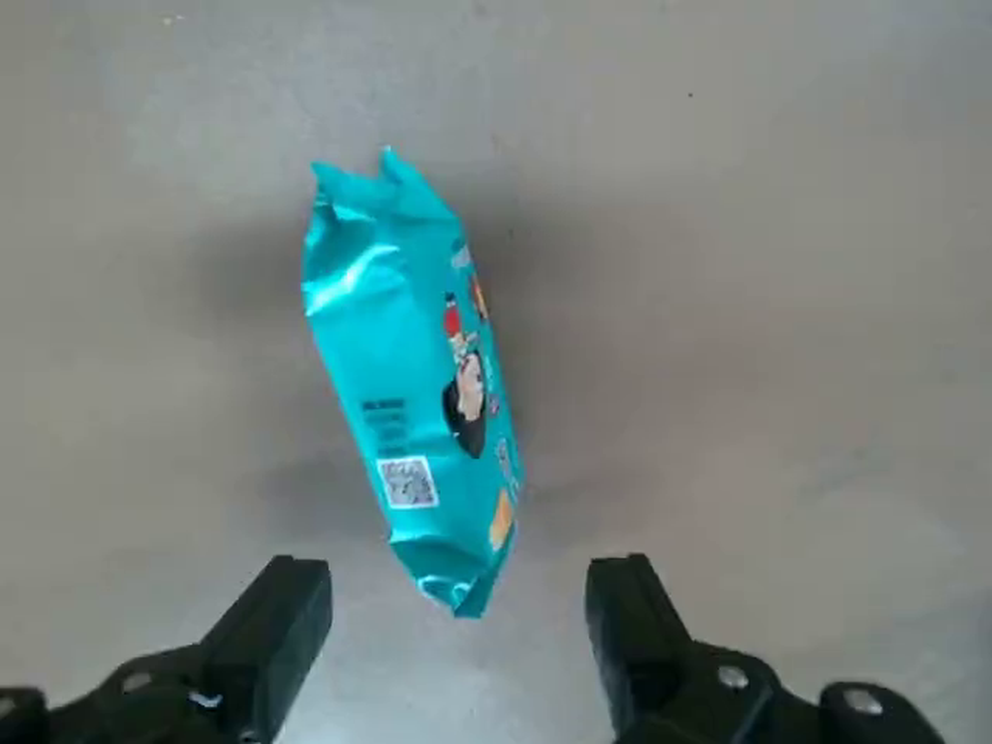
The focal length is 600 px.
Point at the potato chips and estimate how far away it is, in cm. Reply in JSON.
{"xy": [411, 394], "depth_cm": 15.2}
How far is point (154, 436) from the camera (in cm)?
19.2
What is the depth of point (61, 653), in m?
0.211
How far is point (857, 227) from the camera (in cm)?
20.7
